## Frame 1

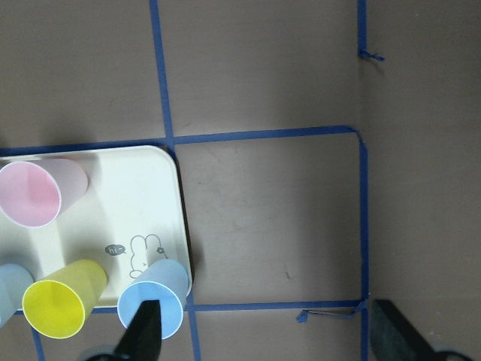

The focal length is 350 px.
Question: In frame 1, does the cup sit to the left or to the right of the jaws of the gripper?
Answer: Left

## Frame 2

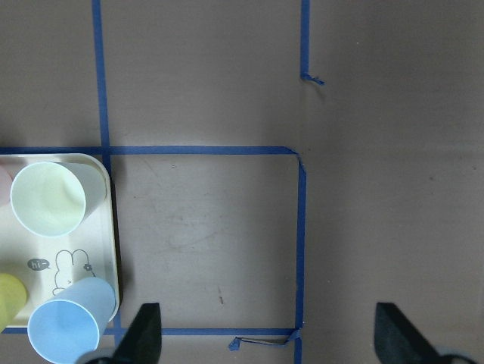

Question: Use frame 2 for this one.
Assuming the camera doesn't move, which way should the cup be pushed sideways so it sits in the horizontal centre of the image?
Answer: Right

